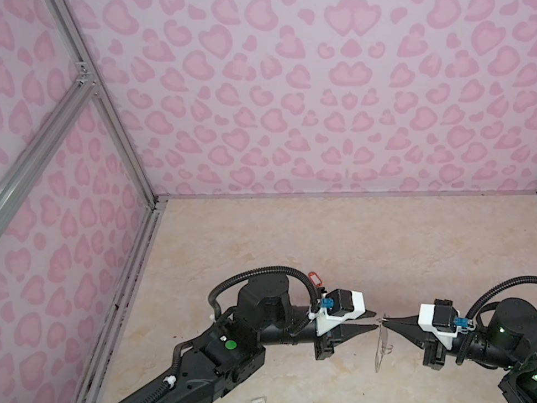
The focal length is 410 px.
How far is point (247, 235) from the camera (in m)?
1.14
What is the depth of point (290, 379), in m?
0.89
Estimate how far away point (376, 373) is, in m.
0.89
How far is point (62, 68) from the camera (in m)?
0.87
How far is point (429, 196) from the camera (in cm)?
123.7
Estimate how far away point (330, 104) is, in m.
1.03
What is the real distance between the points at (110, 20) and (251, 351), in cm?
77.0
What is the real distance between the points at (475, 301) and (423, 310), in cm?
7.2
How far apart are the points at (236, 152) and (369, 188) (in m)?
0.41
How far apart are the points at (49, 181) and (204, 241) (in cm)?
38.9
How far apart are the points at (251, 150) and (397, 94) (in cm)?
41.8
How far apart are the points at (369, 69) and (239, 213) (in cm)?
53.2
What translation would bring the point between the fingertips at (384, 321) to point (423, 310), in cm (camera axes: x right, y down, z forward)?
4.2, -3.6, -9.7
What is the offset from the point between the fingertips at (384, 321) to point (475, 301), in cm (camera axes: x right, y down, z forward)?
10.8, -5.4, -11.9
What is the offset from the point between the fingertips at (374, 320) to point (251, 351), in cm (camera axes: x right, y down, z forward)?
-18.1, 1.9, -10.9
